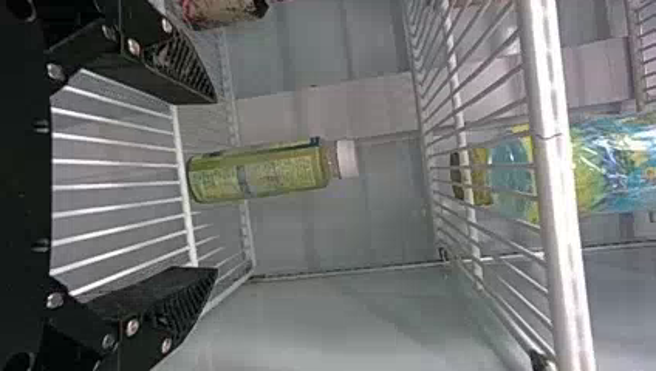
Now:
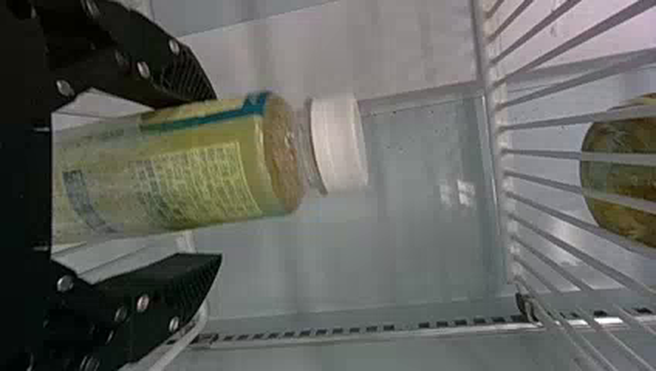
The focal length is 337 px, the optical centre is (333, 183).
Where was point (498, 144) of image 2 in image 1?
[429, 164]
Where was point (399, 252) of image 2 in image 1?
[375, 227]
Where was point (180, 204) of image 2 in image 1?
[284, 180]
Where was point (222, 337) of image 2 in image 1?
[267, 276]
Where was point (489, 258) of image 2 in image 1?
[427, 230]
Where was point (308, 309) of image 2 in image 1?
[319, 263]
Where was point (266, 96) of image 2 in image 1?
[319, 138]
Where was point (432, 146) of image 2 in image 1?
[394, 164]
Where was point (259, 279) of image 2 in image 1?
[289, 244]
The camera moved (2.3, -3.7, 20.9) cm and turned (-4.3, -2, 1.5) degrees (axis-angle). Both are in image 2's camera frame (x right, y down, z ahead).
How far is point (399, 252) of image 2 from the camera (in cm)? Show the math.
Same point in image 1: (375, 227)
Lens distortion: small
Corrected for the turn = (375, 227) rotated by (4.3, 2, -1.5) degrees = (387, 200)
Parallax in y = 200 - 252 = -52 px
Pixels from centre = 200 - 183 = 17 px
Depth = (focal length × move down - pixels from centre × move ahead) / parallax = (337 × (-3.7) - 17 × 20.9) / (-52) = (-1246.9 - 355.3) / (-52) = -1602.2 / (-52) = 30.8 cm
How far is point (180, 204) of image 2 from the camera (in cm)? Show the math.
Same point in image 1: (284, 180)
Lens distortion: small
Corrected for the turn = (284, 180) rotated by (4.3, 2, -1.5) degrees = (295, 156)
Parallax in x = 295 - 180 = 115 px
Pixels from centre = 295 - 333 = -38 px
Depth = (focal length × move right - pixels from centre × move ahead) / parallax = (337 × 2.3 - (-38) × 20.9) / 115 = (775.1 - (-794.2)) / 115 = 1569.3 / 115 = 13.6 cm
